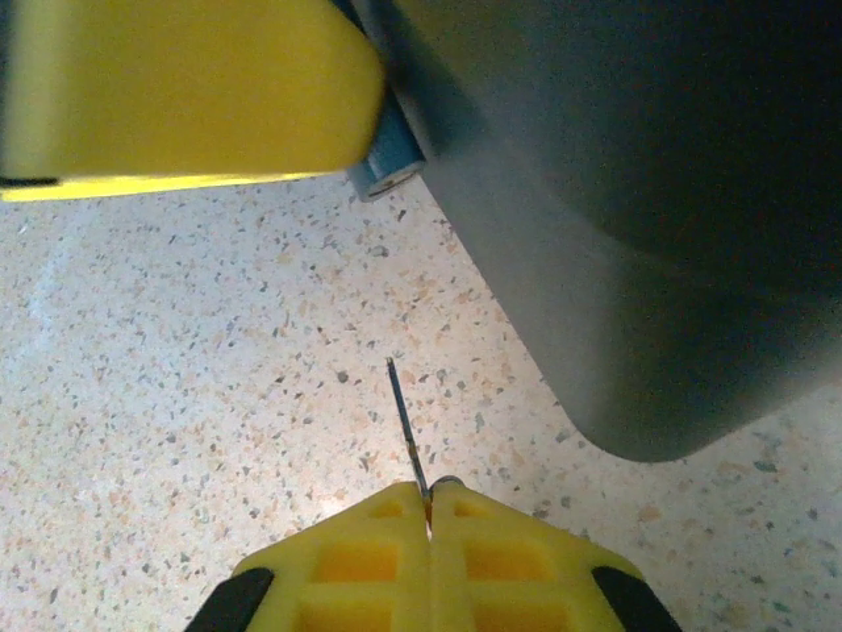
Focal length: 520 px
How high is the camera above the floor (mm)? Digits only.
114

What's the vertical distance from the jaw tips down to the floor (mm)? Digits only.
26

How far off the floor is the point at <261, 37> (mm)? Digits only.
83

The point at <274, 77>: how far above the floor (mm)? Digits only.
80

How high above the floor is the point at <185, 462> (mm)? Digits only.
0

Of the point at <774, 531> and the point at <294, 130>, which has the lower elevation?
point at <774, 531>

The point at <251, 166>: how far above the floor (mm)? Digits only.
77

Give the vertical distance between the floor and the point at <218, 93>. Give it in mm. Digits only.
84

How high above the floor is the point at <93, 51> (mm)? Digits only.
95

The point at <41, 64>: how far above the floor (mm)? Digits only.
97

